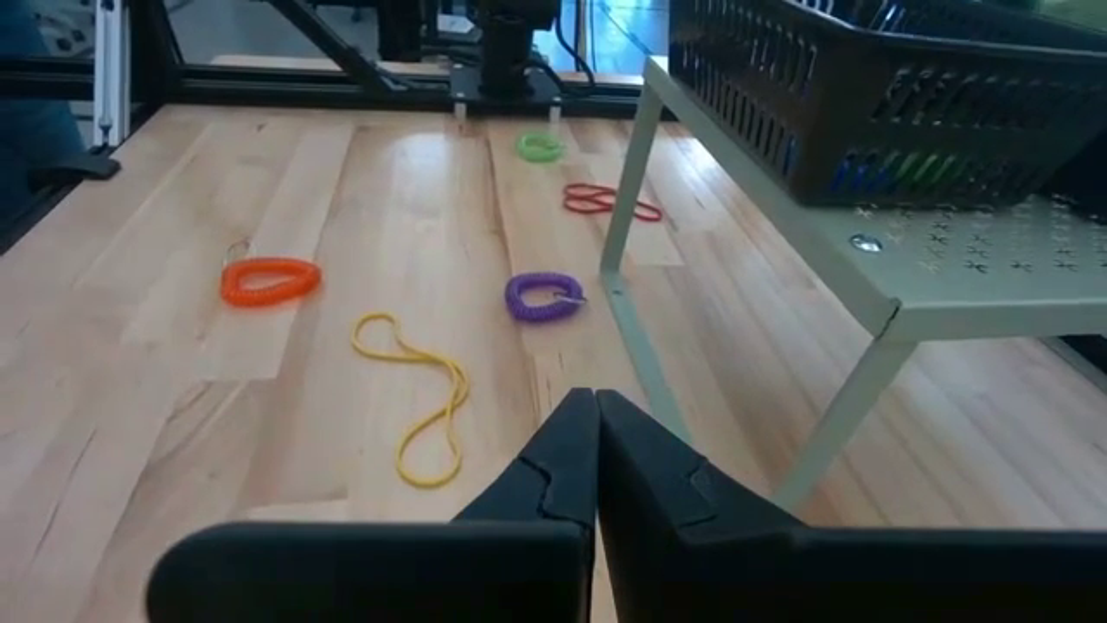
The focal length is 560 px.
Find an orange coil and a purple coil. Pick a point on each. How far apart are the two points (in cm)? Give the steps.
Orange coil: pixel (301, 270), depth ≈ 37.4 cm
Purple coil: pixel (563, 308), depth ≈ 36.7 cm
Offset across the image ≈ 17.6 cm
Depth offset = 37.4 − 36.7 = 0.7 cm
Distance = √(offset across the image² + depth offset²) = √(17.6² + 0.7²) = 17.6 cm
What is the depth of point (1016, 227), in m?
0.19
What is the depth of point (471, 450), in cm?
28.0
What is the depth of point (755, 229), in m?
0.49
